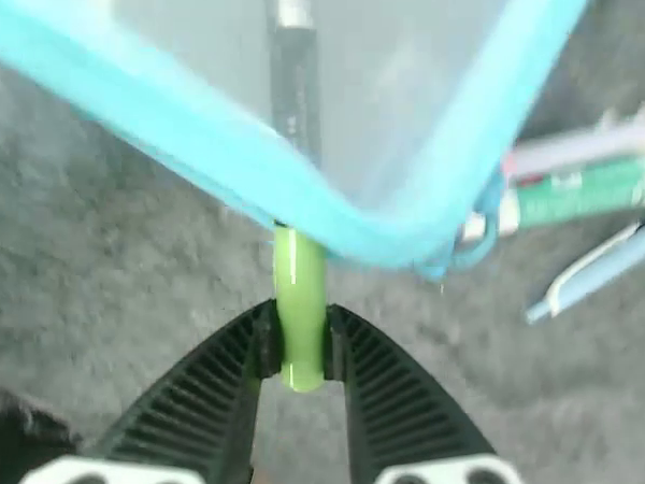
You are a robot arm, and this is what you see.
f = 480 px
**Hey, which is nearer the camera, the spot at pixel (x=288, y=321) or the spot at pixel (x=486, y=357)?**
the spot at pixel (x=288, y=321)

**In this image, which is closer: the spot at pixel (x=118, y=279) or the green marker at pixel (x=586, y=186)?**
the green marker at pixel (x=586, y=186)

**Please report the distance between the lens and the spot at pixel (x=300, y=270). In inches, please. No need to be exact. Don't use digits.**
five inches

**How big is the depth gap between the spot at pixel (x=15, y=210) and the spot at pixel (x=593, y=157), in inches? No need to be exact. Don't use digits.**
one inch

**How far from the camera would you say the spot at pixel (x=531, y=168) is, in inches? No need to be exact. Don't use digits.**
seven inches

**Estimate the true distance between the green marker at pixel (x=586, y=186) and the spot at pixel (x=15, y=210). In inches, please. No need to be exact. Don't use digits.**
nine inches

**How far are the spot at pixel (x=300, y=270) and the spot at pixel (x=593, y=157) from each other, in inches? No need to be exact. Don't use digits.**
five inches

